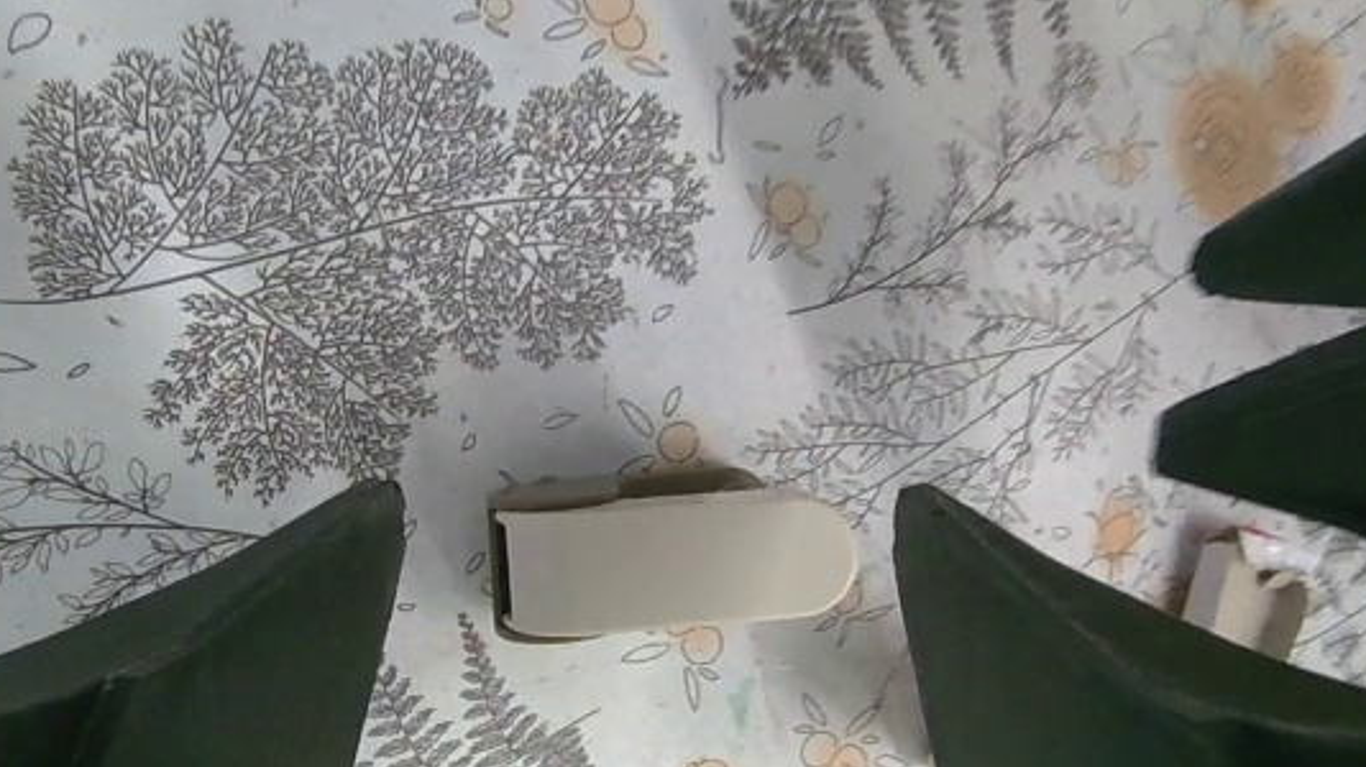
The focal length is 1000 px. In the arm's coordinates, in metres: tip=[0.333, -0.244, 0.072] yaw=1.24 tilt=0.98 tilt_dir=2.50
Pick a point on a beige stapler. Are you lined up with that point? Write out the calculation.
Beige stapler: at (597, 556)
Where the gripper would land if it went straight down: (526, 479)
Error right in the image: about 0.004 m
Error up in the image: about -0.011 m
Image right, in the arm's axes = (cos(yaw), sin(yaw)) = (cos(1.24), sin(1.24)) = (0.325, 0.946)
Image up, in the arm's axes = (-sin(yaw), cos(yaw)) = (-0.946, 0.325)
Move = error right * image right + error up * image up = 0.004 * (0.325, 0.946) + (-0.011) * (-0.946, 0.325) = (0.012, 0.000) m
New position = tip + move = (0.333, -0.244) + (0.012, 0.000) = (0.345, -0.244) m
Length of the move = sqrt(0.012^2 + 0.000^2) = 0.012 m
Lined up (within 0.02 m)? 0.012 < 0.02, so yes
